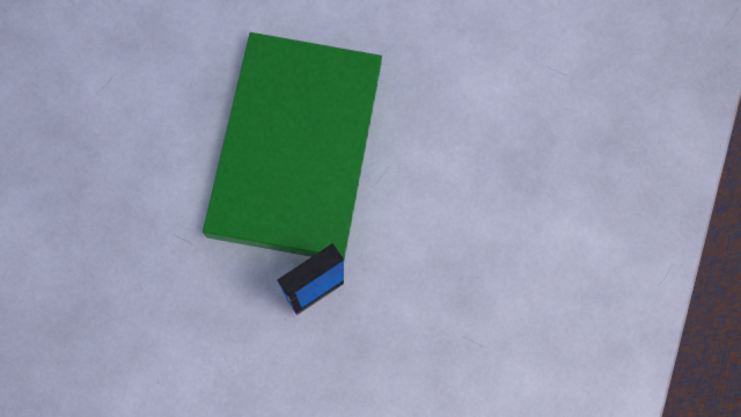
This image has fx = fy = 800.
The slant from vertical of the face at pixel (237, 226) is 90°.
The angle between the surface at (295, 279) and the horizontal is 1°.
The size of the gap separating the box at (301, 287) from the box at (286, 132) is 0.5 centimetres.
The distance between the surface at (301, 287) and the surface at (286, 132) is 11.6 centimetres.
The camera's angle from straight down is 14°.
